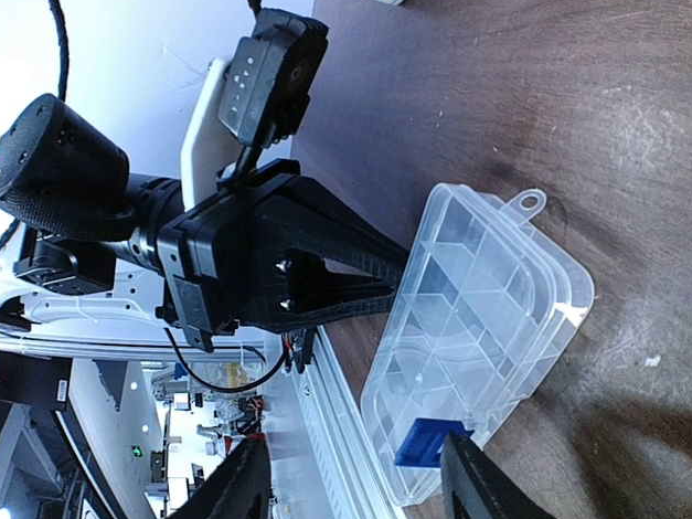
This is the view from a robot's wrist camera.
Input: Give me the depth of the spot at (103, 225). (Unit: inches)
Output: Around 6.4 in.
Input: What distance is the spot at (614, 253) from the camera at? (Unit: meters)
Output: Approximately 0.080 m.
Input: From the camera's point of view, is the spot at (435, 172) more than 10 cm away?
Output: Yes
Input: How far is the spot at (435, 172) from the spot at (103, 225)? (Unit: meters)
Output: Estimated: 0.166 m.
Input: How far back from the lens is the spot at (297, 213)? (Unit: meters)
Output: It's roughly 0.155 m from the lens.
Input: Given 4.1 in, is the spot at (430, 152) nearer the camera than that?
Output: No
